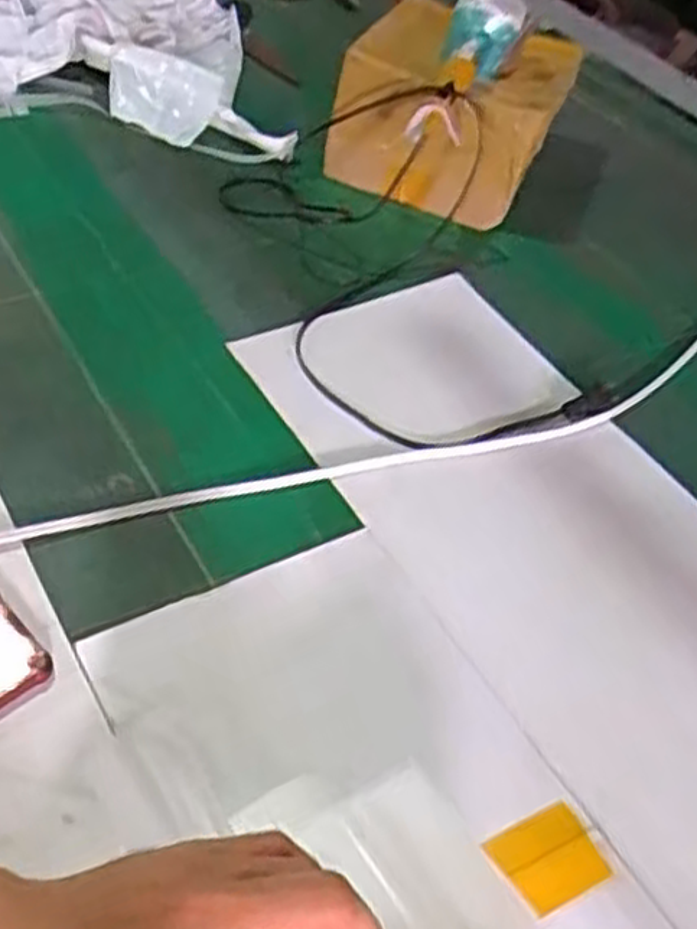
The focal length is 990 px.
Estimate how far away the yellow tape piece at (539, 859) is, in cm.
56.7
